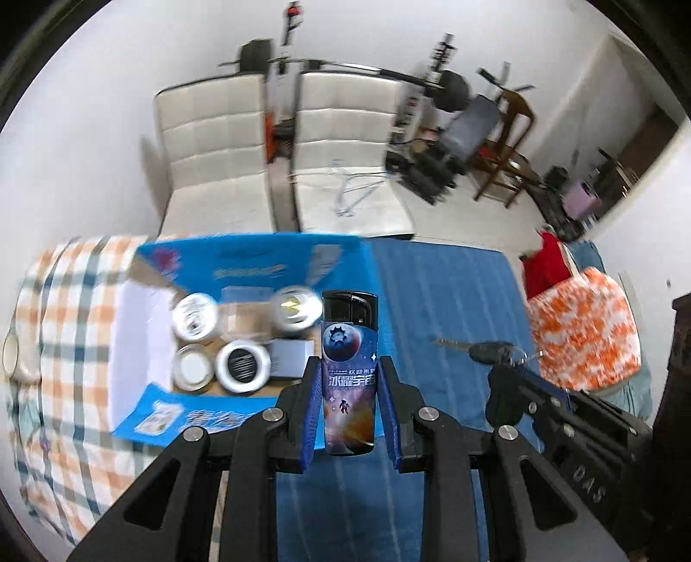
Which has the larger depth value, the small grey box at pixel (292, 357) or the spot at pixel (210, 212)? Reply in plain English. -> The spot at pixel (210, 212), I'd say.
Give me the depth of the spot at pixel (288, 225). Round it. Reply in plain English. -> That's 112 cm.
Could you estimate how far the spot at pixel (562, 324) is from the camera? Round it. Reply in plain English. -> 68 cm or so.
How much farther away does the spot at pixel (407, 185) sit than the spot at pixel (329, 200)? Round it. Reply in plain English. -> I'd say 77 cm.
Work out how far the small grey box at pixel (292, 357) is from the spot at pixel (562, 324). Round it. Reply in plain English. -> ~88 cm
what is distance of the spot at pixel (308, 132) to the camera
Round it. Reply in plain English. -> Approximately 84 cm.
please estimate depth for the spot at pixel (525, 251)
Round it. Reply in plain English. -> Maybe 172 cm.
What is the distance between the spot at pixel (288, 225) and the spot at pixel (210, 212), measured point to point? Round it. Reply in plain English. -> 38 cm or so.
